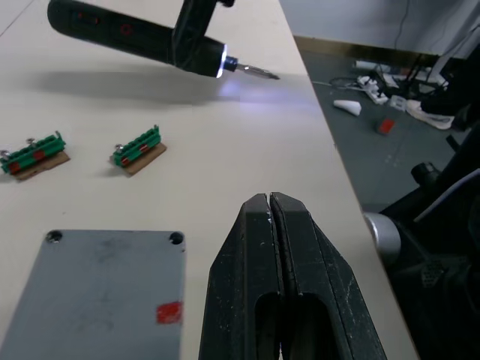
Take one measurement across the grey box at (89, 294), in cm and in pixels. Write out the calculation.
Real size ~ 6.9 cm
Edge pixels: (22, 294), (184, 294)
Size in the image = 184 - 22 = 162 px
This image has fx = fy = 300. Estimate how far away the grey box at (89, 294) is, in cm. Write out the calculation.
Distance from the camera = focal length * real size / size in the image = 300 * 6.9 / 162 = 12.8 cm
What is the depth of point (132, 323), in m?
0.123
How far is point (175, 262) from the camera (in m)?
0.143
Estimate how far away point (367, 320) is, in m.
0.056
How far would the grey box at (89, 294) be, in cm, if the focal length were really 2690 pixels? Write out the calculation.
Distance from the camera = focal length * real size / size in the image = 2690 * 6.9 / 162 = 114.6 cm
